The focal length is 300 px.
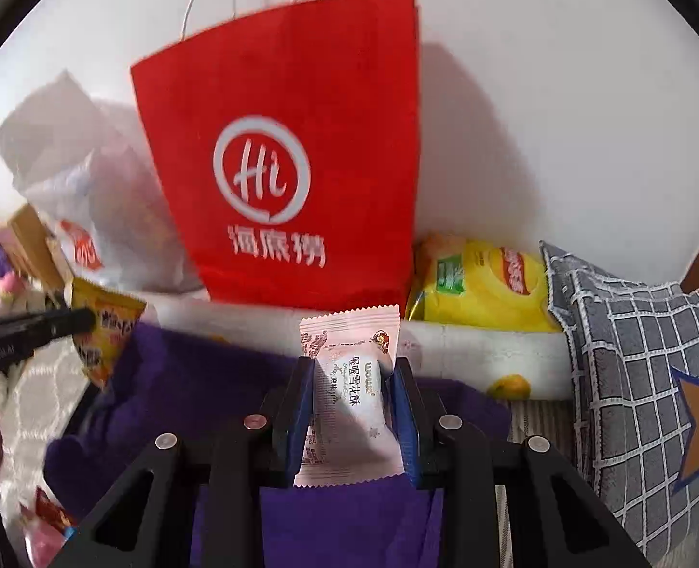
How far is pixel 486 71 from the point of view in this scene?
0.190m

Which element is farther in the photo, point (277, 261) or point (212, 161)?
point (277, 261)

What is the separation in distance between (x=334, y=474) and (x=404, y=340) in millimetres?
126

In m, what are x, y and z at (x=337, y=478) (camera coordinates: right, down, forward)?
(-0.005, 0.080, 0.104)

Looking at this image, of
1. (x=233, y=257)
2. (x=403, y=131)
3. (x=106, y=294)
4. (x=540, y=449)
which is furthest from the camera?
(x=233, y=257)

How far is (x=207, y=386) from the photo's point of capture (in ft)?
0.749

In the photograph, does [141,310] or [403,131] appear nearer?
[403,131]

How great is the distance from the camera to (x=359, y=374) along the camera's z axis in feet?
0.405

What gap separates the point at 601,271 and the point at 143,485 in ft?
1.335

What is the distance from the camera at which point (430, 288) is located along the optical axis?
0.253m

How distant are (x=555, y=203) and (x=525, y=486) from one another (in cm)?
30.1

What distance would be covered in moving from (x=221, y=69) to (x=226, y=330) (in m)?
0.203

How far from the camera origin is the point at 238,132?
0.177m

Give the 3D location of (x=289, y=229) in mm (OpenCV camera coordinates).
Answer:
(-46, -42, 223)

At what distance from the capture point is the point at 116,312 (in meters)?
0.185

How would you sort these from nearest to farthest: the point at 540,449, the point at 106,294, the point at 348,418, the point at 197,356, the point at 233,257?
the point at 540,449, the point at 348,418, the point at 106,294, the point at 197,356, the point at 233,257

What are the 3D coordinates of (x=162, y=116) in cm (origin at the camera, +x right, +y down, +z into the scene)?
(-14.8, -13.4, 17.3)

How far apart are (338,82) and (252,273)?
187 mm

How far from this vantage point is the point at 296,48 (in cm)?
12.8

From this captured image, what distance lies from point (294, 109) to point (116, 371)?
0.915 ft

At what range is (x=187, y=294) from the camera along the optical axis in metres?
0.329

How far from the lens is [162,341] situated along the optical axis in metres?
0.239

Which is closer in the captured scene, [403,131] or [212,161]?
[403,131]
